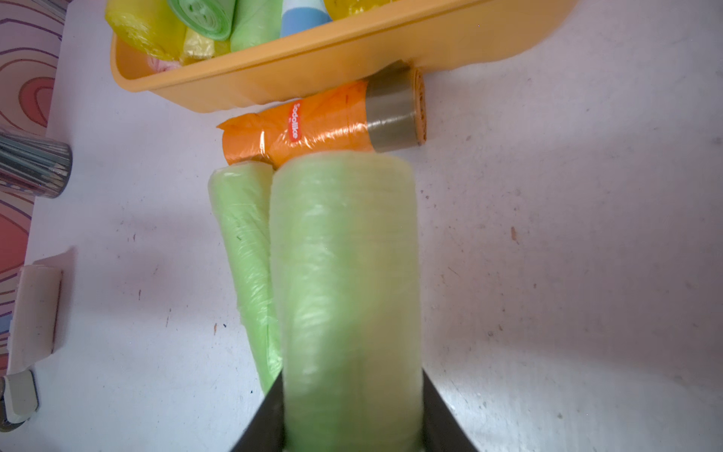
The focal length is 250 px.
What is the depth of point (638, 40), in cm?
13.6
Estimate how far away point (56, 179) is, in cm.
37.6
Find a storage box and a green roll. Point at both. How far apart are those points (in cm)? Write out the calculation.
Storage box: at (440, 35), depth ~ 12.9 cm
Green roll: at (239, 185), depth ~ 17.2 cm
Offset in the image plane ~ 13.7 cm
Depth offset = 17.2 - 12.9 = 4.3 cm
Straight-line distance = sqrt(offset in the image plane**2 + depth offset**2) = sqrt(13.7**2 + 4.3**2) = 14.4 cm
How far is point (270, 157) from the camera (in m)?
0.186
